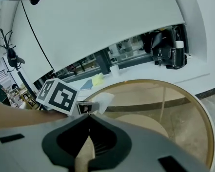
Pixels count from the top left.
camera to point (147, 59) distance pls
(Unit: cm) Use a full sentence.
Point (147, 59) has a depth from the camera of 73.5 cm.
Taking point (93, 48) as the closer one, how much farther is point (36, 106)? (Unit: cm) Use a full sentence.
With point (93, 48) set to zero depth, point (36, 106) sits at 94.0 cm.
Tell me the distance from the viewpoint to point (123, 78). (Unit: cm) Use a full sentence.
From the look of it, point (123, 78) is 66.5 cm from the camera.
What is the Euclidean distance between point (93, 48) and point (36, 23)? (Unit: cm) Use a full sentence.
As the crow flies, point (93, 48) to point (36, 23) is 109.2 cm.
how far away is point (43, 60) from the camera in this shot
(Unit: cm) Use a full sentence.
The camera is separated from point (43, 60) by 95.9 cm.
